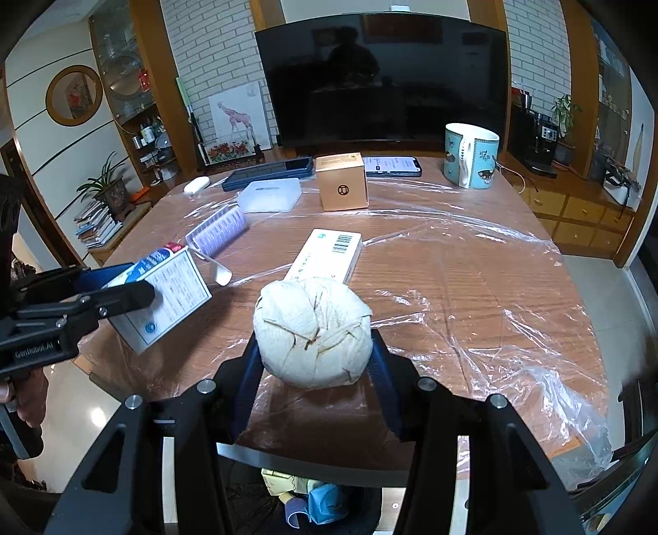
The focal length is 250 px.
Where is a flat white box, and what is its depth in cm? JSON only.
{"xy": [329, 255], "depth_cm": 23.0}
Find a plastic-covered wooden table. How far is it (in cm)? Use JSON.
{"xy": [452, 288], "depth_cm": 20.0}
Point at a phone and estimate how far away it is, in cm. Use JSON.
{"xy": [392, 165], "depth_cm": 36.4}
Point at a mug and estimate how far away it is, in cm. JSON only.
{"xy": [471, 156], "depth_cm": 26.8}
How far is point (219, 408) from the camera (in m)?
0.069
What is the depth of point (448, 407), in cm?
6.2
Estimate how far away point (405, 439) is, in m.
0.064
